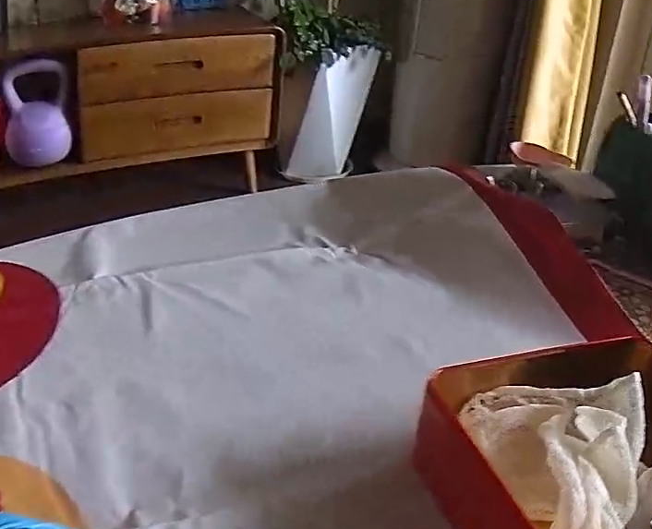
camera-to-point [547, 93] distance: 175.1 cm.
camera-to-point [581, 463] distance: 35.6 cm.
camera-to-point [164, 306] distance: 56.8 cm.
